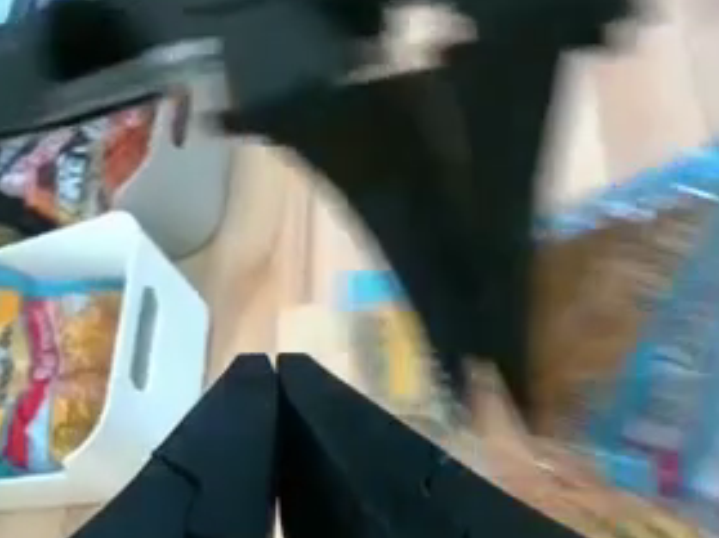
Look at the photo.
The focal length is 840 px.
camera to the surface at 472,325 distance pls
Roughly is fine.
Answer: about 16 centimeters
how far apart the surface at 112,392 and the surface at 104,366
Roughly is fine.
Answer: about 8 centimeters
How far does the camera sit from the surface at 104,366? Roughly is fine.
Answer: about 46 centimeters
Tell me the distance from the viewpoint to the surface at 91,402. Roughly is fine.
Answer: about 44 centimeters
